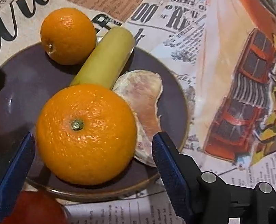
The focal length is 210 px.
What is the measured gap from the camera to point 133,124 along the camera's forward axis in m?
0.129

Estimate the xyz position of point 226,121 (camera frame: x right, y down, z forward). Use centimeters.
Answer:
(9.3, 1.2, 20.7)

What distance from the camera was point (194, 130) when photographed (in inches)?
7.76

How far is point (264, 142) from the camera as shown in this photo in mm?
197

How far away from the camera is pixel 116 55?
7.95 inches

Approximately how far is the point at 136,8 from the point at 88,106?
0.258m

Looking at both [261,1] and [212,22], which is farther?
[261,1]

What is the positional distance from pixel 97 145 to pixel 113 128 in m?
0.014

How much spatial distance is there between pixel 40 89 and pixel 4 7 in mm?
161

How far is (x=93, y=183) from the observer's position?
125mm

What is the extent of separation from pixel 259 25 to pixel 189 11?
0.448 feet

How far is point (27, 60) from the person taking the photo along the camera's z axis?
0.202m

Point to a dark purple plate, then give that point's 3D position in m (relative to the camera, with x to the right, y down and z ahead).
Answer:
(17, 96), at (-0.115, -0.012, 0.178)

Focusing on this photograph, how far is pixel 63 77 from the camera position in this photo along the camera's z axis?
0.209 meters

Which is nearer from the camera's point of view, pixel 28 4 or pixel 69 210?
pixel 69 210

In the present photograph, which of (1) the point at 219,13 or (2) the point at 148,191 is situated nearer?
(2) the point at 148,191

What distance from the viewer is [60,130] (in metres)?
0.114

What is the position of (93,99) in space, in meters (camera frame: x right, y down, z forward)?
(-0.026, -0.007, 0.122)
